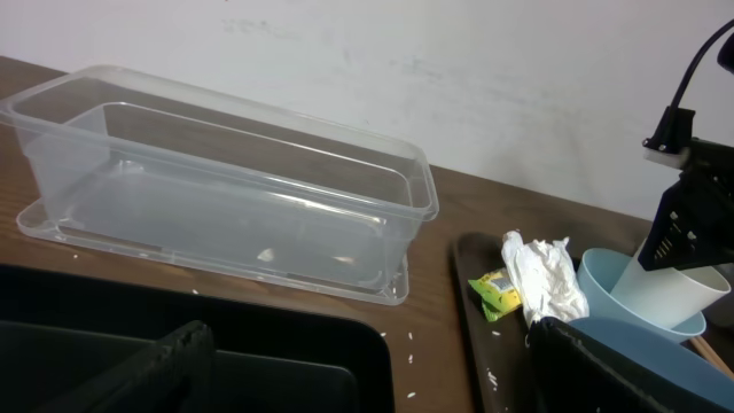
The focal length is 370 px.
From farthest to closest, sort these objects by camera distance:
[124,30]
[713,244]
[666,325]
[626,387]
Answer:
[124,30] → [666,325] → [713,244] → [626,387]

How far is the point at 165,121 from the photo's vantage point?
369 millimetres

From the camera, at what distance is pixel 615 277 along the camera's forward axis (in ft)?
1.365

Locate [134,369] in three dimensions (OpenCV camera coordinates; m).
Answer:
(-0.045, 0.031, 0.070)

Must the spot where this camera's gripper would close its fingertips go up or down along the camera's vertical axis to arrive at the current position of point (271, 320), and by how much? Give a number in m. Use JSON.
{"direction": "down", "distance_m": 0.040}

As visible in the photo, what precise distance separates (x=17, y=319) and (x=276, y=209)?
174 mm

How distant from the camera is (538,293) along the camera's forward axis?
0.351 meters

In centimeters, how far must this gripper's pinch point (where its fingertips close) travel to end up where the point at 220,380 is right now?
18.5

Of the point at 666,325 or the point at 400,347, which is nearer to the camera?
the point at 400,347

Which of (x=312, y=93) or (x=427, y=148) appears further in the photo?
(x=427, y=148)

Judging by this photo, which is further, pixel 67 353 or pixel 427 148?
pixel 427 148

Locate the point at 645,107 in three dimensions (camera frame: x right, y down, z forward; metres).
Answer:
(0.435, -0.158, 0.582)

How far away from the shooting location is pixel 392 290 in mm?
344

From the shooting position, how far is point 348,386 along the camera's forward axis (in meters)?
0.255

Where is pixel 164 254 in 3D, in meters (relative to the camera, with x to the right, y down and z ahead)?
(-0.170, 0.039, 0.308)

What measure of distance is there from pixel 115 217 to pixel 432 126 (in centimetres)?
45.2

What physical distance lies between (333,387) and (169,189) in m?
0.183

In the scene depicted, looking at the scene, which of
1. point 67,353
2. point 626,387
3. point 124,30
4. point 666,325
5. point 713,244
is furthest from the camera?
point 124,30

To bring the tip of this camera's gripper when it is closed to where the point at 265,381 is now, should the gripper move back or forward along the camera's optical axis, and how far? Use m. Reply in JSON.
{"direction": "forward", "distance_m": 0.147}

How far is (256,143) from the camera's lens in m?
0.384

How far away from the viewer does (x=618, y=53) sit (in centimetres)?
54.1

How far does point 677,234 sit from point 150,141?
1.631 feet

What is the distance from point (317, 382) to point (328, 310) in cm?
6.7

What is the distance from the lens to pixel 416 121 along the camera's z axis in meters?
0.594

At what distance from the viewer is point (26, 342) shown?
0.224 meters

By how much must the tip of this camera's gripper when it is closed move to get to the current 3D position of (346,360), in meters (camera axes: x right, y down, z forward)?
(-0.015, 0.073, 0.164)

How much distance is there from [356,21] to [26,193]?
42.4 centimetres
